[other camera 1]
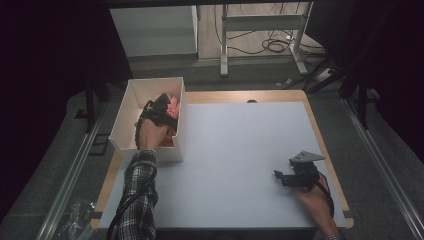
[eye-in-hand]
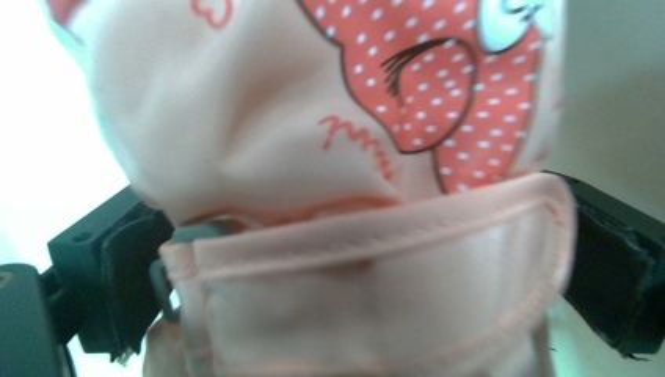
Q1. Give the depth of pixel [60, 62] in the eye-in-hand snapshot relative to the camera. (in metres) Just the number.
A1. 0.131

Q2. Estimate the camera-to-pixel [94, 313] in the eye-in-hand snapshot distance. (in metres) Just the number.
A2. 0.061

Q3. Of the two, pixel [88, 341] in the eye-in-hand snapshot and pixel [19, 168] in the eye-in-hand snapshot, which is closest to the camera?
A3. pixel [88, 341] in the eye-in-hand snapshot

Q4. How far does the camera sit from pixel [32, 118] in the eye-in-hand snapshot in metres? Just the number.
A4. 0.132

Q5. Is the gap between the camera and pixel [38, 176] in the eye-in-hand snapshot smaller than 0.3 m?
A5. yes

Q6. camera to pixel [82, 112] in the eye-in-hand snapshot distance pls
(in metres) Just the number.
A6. 0.133

